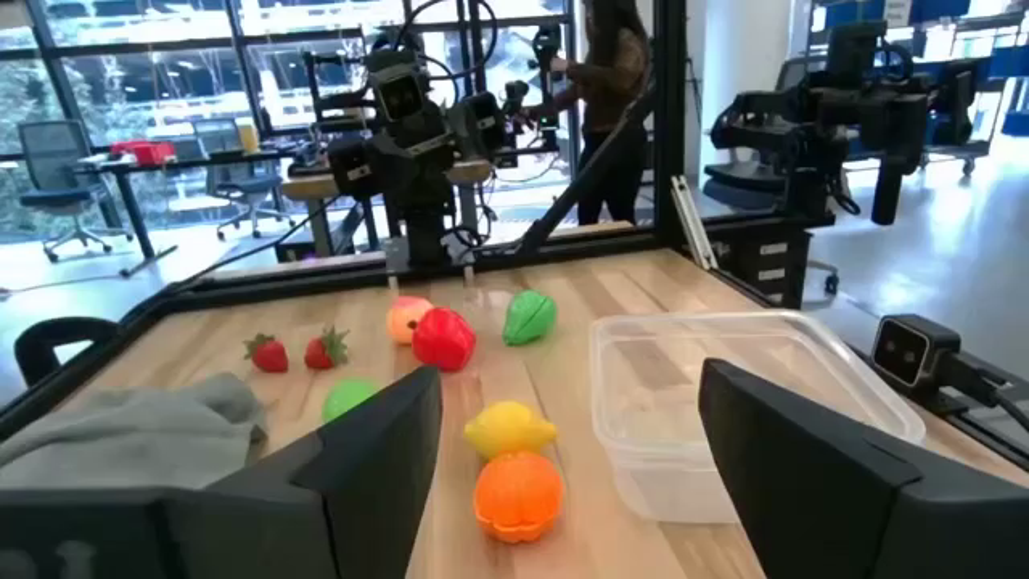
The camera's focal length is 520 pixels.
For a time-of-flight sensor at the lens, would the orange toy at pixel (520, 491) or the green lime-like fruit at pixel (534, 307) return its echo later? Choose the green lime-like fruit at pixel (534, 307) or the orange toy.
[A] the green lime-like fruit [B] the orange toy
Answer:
A
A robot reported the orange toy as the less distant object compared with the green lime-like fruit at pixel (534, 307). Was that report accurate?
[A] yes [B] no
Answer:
A
